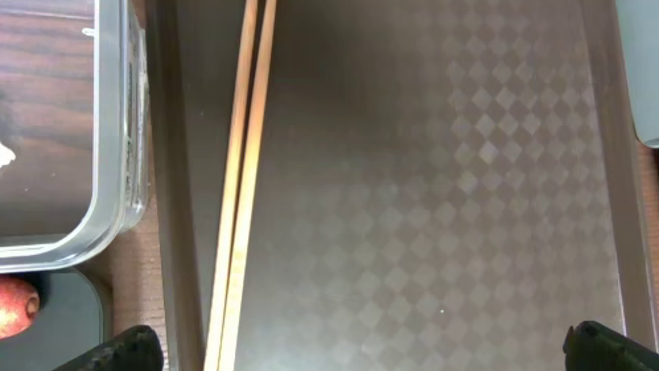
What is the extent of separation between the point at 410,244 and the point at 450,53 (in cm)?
12.5

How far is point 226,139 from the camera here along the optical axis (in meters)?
0.237

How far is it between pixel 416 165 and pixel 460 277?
0.074 meters

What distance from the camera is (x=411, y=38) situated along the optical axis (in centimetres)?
26.6

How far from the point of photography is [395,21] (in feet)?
0.869

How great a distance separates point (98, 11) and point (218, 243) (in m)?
0.124

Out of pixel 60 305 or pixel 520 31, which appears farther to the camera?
pixel 520 31

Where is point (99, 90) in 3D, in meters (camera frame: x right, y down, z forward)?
(-0.071, -0.029, 0.139)

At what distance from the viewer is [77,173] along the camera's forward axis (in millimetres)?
224

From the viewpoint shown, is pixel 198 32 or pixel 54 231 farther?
pixel 198 32

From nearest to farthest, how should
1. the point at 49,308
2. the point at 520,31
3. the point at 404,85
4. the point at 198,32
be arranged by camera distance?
the point at 49,308 → the point at 198,32 → the point at 404,85 → the point at 520,31

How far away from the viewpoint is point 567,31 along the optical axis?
290mm

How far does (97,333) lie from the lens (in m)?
0.214

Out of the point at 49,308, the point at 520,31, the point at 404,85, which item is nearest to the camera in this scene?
the point at 49,308

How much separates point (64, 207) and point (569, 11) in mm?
337

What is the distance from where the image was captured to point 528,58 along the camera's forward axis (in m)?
0.282

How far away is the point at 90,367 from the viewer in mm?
75

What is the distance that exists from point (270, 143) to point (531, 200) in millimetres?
171

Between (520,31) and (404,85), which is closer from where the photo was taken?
(404,85)

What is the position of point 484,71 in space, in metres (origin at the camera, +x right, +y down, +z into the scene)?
(0.101, -0.074, 0.273)

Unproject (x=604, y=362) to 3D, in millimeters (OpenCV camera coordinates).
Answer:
(53, 34, 77)

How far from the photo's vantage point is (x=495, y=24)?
279 mm

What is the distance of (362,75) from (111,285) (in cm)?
17.6
